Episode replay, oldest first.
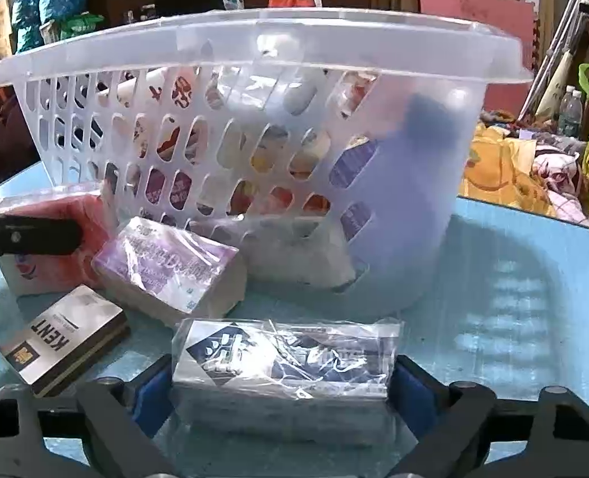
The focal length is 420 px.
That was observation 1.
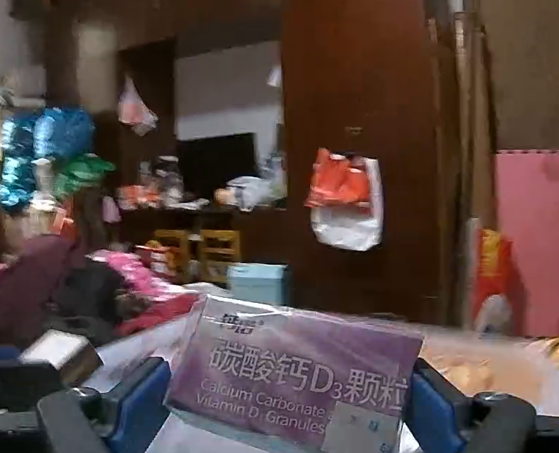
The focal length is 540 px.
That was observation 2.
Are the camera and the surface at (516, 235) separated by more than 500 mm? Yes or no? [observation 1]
no

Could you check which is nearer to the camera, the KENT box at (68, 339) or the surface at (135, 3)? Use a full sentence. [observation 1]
Measured from the camera, the closer of the KENT box at (68, 339) and the surface at (135, 3) is the KENT box at (68, 339).

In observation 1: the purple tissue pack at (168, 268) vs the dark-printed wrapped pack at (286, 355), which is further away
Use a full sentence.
In terms of distance to the camera, between the purple tissue pack at (168, 268) and the dark-printed wrapped pack at (286, 355) the larger belongs to the purple tissue pack.

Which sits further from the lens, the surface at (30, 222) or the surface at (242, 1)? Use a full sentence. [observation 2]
Comparing the surface at (242, 1) with the surface at (30, 222), the object at greater depth is the surface at (30, 222).

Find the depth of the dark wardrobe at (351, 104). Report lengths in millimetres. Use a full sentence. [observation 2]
Along the camera's viewing axis, the dark wardrobe at (351, 104) is 2485 mm out.

